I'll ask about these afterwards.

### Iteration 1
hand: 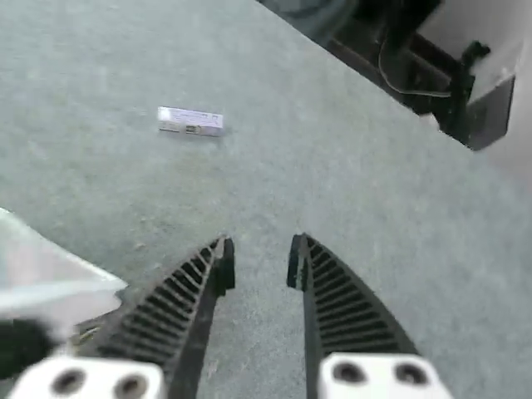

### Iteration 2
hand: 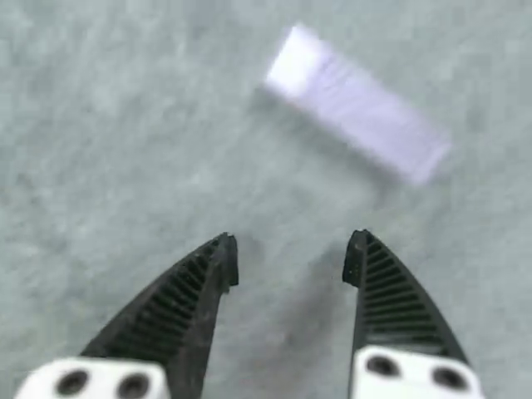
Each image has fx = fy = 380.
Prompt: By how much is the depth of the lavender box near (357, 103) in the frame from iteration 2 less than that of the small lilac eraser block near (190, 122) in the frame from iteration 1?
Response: 245 millimetres

